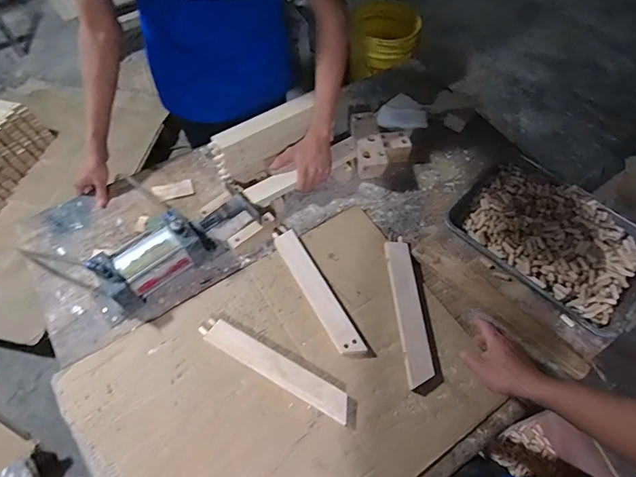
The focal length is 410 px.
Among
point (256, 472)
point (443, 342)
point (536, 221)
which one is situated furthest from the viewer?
point (536, 221)

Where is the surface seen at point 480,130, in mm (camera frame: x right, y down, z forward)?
(407, -270, 1035)

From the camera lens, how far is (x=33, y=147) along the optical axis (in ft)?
6.061

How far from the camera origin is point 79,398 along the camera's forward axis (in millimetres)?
717

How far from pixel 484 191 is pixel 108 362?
0.843 metres

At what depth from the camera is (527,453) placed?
4.256 feet

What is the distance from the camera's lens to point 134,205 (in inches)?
37.55

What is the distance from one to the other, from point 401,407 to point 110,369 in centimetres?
52.6

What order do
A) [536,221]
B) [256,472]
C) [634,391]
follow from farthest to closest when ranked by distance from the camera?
[634,391] → [536,221] → [256,472]

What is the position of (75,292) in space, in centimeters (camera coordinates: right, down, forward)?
(-48.7, 10.8, 83.4)

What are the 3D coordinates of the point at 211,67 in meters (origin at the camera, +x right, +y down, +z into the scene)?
(-0.251, -0.403, 0.978)

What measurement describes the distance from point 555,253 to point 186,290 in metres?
0.744

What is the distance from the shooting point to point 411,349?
760 mm

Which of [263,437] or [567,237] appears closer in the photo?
[263,437]

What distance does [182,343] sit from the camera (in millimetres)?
768

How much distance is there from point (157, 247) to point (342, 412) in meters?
0.449

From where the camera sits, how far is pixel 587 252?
0.814 meters

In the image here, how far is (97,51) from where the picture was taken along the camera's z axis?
84.9 cm

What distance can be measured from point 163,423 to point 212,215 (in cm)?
39.5

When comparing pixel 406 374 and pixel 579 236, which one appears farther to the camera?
pixel 579 236

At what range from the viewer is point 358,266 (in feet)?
2.771

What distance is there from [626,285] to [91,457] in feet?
3.349
